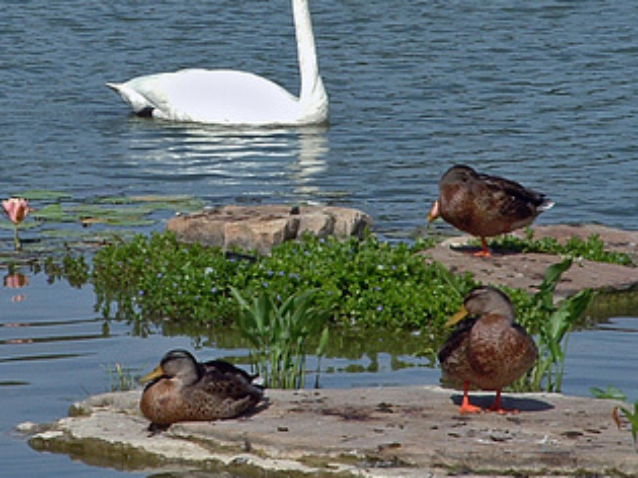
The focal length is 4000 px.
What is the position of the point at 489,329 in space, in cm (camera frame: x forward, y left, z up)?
(1584, -67, -36)

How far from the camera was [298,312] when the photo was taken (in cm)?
1810

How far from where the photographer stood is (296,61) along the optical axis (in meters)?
45.4

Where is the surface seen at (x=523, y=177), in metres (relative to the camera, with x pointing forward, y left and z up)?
(31.68, -1.62, 0.49)

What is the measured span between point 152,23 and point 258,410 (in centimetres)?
3252

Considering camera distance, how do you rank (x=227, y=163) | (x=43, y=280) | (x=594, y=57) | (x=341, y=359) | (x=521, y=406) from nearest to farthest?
1. (x=521, y=406)
2. (x=341, y=359)
3. (x=43, y=280)
4. (x=227, y=163)
5. (x=594, y=57)

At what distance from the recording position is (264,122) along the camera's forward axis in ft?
121

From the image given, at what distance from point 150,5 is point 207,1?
2.75 feet

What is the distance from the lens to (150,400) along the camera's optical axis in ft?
53.0

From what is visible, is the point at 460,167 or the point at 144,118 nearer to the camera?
the point at 460,167

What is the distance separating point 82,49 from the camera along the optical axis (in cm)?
4630

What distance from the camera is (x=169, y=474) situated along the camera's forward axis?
15.5 m

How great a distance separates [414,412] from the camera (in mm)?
16567

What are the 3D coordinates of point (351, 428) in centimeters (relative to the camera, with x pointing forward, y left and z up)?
(1595, -13, -75)

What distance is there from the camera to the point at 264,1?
51742mm

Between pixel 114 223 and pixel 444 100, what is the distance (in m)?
13.4

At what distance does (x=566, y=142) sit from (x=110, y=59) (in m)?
11.3

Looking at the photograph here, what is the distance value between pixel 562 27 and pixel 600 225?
817 inches

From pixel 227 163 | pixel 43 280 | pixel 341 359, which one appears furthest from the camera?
pixel 227 163

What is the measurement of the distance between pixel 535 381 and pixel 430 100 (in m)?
22.3

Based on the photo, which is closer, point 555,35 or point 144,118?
point 144,118

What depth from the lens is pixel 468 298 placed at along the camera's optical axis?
16.4 meters

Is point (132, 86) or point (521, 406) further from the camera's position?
point (132, 86)
